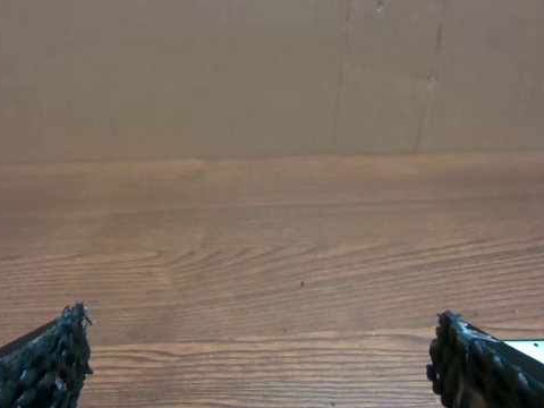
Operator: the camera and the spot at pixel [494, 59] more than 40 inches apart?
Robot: nope
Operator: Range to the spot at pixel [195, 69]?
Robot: ~55.3 centimeters
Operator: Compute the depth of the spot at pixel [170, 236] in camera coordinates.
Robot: ~42.2 centimeters
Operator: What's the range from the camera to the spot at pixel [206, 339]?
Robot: ~29.8 centimeters
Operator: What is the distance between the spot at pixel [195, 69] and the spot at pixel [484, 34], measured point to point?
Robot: ~44.2 centimeters
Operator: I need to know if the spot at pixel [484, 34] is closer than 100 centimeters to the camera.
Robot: yep
